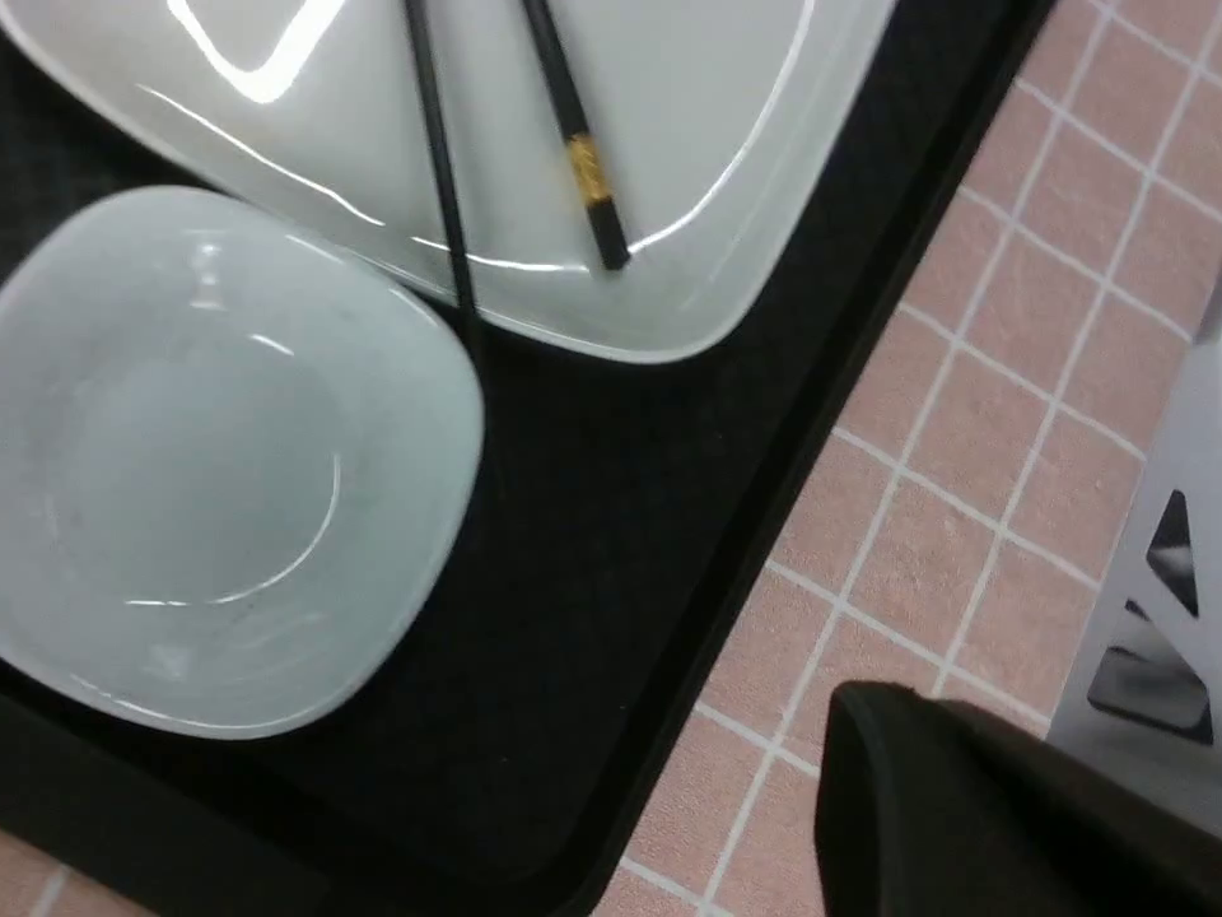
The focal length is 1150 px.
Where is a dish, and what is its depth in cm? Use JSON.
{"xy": [191, 466], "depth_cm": 30.6}
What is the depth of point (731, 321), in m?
0.34
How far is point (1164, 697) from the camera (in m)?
0.38
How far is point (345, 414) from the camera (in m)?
0.32
